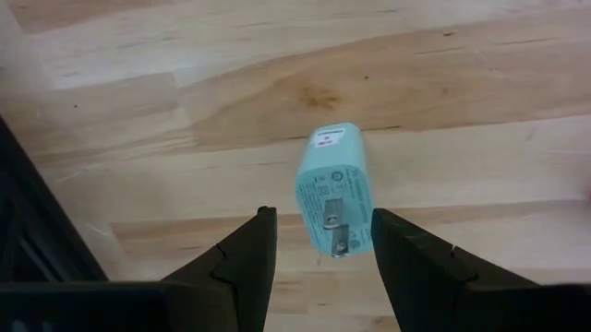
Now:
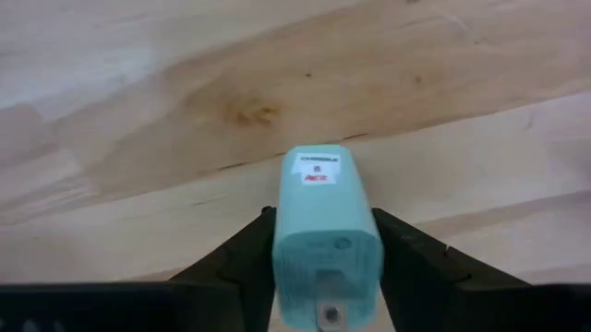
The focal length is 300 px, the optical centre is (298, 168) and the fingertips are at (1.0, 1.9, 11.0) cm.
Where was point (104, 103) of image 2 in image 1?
[221, 78]
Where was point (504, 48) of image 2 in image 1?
[512, 76]
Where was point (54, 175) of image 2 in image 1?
[169, 126]
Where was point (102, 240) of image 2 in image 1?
[187, 183]
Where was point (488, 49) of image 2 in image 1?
[500, 75]
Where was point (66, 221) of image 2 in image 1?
[166, 164]
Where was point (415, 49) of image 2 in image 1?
[445, 68]
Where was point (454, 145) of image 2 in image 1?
[466, 145]
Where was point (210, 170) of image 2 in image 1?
[281, 137]
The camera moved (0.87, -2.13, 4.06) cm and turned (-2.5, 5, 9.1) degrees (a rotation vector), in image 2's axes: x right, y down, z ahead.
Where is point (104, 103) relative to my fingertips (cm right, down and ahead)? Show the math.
Same point in image 1: (221, 78)
Lens distortion: small
Without the rotation = (221, 78) rotated by (2.5, -5, -9.1) degrees = (176, 77)
Disparity in x = 176 - 104 = 72 px
Pixels from centre = 176 - 298 = -122 px
Depth = (focal length * move right - pixels from centre * move ahead) / disparity = (300 * 0.87 - (-122) * 4.06) / 72 = (261 - (-495.32)) / 72 = 756.32 / 72 = 10.5 cm
Right of the camera = (x - centre x) * depth / focal length = (104 - 298) * 10.5 / 300 = -6.8 cm
Down from the camera = (y - centre y) * depth / focal length = (103 - 168) * 10.5 / 300 = -2.3 cm
From the fingertips = (right, down, depth) - fingertips = (-6.8, -2.3, 10.5) - (1.0, 1.9, 11.0) = (-7.8, -4.2, -0.5) cm
Is that point where the fingertips would close? no
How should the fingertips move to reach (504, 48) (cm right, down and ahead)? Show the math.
Same point in image 1: (512, 76)
Lens distortion: small
Without the rotation = (512, 76) rotated by (2.5, -5, -9.1) degrees = (461, 37)
Disparity in x = 461 - 504 = -43 px
Pixels from centre = 461 - 298 = 163 px
Depth = (focal length * move right - pixels from centre * move ahead) / disparity = (300 * 0.87 - 163 * 4.06) / (-43) = (261 - 661.78) / (-43) = -400.78 / (-43) = 9.3 cm
Right of the camera = (x - centre x) * depth / focal length = (504 - 298) * 9.3 / 300 = 6.4 cm
Down from the camera = (y - centre y) * depth / focal length = (48 - 168) * 9.3 / 300 = -3.7 cm
From the fingertips = (right, down, depth) - fingertips = (6.4, -3.7, 9.3) - (1.0, 1.9, 11.0) = (5.4, -5.6, -1.7) cm
Is that point where the fingertips would close? no
